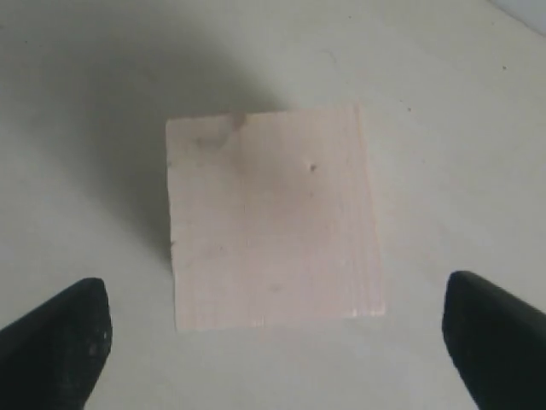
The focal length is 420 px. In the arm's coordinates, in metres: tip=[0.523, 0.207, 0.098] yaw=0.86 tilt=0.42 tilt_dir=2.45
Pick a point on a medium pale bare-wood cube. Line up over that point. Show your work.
Medium pale bare-wood cube: pixel (274, 231)
Spot straight below the gripper: (274, 279)
Error right in the image ≈ 0.000 m
Error up in the image ≈ 0.020 m
Image right, in the arm's axes = (cos(yaw), sin(yaw)) = (cos(0.86), sin(0.86)) = (0.652, 0.758)
Image up, in the arm's axes = (-sin(yaw), cos(yaw)) = (-0.758, 0.652)
Move = error right · image right + error up · image up = 0.000 · (0.652, 0.758) + 0.020 · (-0.758, 0.652) = (-0.015, 0.013) m
Target = tip + move = (0.523, 0.207) + (-0.015, 0.013) = (0.508, 0.220) m
Length of the move = √((-0.015)² + 0.013²) = 0.01985 m
Lined up already (within 0.02 m)? 0.01985 < 0.02, so yes
